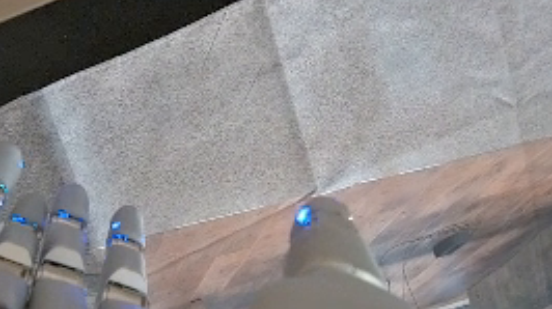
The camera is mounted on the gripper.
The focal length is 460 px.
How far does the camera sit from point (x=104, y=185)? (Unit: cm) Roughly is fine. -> 43
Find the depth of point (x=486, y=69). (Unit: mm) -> 558
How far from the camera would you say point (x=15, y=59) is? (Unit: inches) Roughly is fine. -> 17
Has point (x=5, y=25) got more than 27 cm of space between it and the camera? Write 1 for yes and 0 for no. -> 1
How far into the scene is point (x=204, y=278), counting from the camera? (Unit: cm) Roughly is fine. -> 47
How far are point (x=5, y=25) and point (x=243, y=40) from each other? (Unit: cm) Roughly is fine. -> 24
